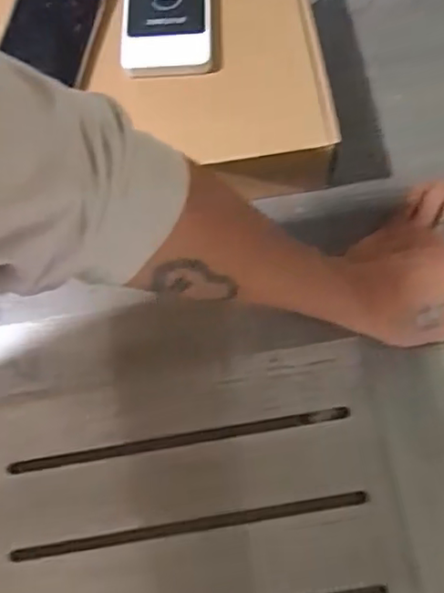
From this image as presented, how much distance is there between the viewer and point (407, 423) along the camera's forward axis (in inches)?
18.54

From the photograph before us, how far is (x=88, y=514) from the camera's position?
47.8cm

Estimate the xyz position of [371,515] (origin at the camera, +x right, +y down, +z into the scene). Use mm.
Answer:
(107, 153, 461)

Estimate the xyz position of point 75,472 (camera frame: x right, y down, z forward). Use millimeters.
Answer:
(-110, 128, 485)

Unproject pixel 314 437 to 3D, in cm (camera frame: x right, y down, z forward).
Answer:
(6.9, 10.3, 47.7)

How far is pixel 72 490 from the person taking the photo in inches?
18.99

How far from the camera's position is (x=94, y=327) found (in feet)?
1.63

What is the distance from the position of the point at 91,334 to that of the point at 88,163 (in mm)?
253

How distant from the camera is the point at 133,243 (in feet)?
0.96

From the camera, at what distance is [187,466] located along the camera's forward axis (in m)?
0.48

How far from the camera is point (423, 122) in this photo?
536 millimetres

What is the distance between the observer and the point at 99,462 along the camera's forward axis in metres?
0.48

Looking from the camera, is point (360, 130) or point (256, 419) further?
point (360, 130)

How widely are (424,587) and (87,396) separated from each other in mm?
273

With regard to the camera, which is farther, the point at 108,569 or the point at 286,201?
the point at 286,201

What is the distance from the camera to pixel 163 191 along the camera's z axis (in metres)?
0.28

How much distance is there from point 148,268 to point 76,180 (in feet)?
0.26

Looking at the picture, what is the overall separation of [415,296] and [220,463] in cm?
19.1

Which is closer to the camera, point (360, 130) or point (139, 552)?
point (139, 552)

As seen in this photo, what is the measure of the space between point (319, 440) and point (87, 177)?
29.6 cm

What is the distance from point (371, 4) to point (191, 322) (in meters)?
0.36
